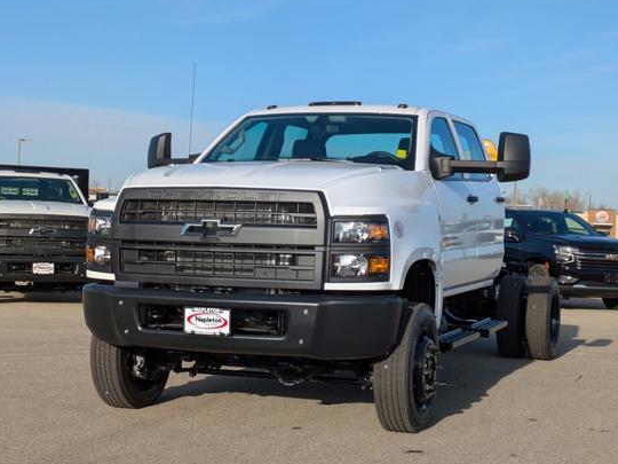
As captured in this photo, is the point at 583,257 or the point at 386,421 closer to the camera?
the point at 386,421

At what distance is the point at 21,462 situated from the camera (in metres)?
5.15

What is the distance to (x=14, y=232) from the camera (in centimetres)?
1373

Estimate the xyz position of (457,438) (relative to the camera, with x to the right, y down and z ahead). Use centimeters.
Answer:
(92, 128, 592)

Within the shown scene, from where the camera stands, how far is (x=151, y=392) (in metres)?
6.82

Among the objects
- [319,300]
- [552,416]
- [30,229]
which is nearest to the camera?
[319,300]

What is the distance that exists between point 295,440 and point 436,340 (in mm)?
1121

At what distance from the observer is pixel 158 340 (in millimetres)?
5740

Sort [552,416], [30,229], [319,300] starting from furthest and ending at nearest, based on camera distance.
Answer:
[30,229]
[552,416]
[319,300]

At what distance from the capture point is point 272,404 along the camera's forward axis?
687cm

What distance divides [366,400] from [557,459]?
6.58 feet

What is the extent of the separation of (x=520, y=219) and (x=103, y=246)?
12277mm

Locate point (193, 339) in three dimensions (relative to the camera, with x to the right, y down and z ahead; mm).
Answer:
(-674, 630, 5631)

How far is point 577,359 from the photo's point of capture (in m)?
9.79

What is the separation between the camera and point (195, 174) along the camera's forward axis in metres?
5.99

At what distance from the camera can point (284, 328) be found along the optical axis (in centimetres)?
546

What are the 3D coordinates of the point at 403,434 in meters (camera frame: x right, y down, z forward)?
(0.59, 1.26, 5.96)

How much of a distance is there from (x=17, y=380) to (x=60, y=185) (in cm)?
825

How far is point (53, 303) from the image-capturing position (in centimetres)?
1527

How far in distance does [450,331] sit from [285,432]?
2.03m

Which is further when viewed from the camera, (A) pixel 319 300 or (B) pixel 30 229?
(B) pixel 30 229

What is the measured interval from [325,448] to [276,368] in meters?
0.70
